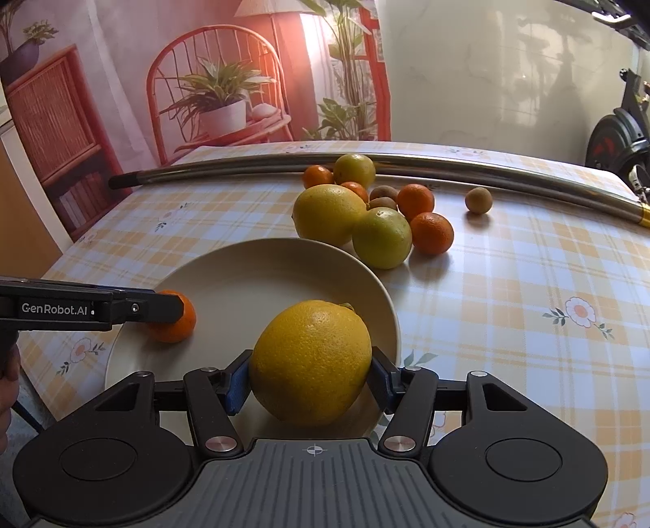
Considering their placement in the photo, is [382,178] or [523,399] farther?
[382,178]

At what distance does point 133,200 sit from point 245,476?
1.838ft

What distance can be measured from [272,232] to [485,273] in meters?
0.20

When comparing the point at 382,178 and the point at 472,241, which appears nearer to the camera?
the point at 472,241

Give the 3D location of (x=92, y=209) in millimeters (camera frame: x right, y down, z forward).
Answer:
(-555, -191, 609)

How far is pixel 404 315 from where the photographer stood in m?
0.20

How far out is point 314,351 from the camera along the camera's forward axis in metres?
0.11

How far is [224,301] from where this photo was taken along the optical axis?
0.24 m

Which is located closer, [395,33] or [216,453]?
[216,453]

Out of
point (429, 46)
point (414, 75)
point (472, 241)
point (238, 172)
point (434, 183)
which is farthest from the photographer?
point (414, 75)

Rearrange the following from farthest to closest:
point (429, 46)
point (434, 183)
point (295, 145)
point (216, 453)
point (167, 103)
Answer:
1. point (429, 46)
2. point (167, 103)
3. point (295, 145)
4. point (434, 183)
5. point (216, 453)

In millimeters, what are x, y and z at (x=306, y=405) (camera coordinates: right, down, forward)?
(-2, 44, 105)

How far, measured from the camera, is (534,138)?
3.274ft

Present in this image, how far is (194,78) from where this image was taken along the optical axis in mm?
617

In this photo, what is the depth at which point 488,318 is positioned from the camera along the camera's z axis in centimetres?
18.4

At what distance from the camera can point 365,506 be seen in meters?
0.04

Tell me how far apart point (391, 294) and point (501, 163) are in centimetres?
31.2

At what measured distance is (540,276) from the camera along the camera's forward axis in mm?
198

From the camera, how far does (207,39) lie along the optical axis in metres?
0.57

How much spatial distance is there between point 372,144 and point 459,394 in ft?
1.51

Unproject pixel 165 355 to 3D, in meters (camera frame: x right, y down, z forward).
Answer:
(-0.109, 0.053, 0.204)

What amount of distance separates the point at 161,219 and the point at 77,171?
17.08 inches

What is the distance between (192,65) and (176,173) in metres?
0.40
